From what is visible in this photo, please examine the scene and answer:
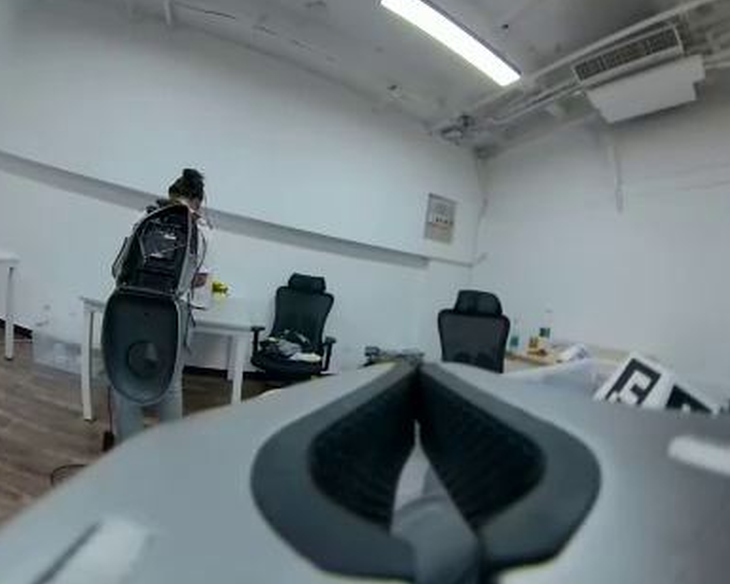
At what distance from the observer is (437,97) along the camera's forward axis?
8.112 feet

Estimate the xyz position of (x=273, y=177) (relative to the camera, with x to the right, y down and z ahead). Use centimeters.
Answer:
(-85.1, -99.9, 241.9)

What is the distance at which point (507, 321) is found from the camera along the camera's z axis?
1.861 meters

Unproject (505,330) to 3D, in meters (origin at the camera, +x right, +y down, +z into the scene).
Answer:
(0.954, 0.303, 1.865)

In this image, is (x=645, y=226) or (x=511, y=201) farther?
(x=511, y=201)

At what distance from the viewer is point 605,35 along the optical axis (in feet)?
4.045

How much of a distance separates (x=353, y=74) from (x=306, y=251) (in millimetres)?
1808

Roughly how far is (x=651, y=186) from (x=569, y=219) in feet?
2.790

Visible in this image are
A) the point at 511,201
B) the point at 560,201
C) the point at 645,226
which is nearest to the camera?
the point at 645,226

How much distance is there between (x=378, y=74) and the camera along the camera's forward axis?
2.212 metres

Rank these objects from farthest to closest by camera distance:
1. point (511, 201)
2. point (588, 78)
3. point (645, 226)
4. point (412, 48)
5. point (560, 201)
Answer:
point (511, 201)
point (560, 201)
point (412, 48)
point (645, 226)
point (588, 78)

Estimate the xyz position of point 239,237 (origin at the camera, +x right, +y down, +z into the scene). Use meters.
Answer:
(-1.115, -0.439, 2.451)

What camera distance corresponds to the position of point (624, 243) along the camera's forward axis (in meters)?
1.866

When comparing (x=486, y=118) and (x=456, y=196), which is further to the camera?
(x=456, y=196)

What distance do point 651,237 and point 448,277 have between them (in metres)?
2.202

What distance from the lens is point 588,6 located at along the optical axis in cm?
105.5

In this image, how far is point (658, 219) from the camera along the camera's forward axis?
1.578 m

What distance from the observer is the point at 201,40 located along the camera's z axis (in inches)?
73.35

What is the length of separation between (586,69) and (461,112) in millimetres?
1273

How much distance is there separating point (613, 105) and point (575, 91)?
0.399m

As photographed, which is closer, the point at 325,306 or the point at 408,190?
the point at 325,306

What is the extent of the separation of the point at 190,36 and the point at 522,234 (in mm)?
3999

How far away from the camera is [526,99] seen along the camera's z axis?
2132 millimetres
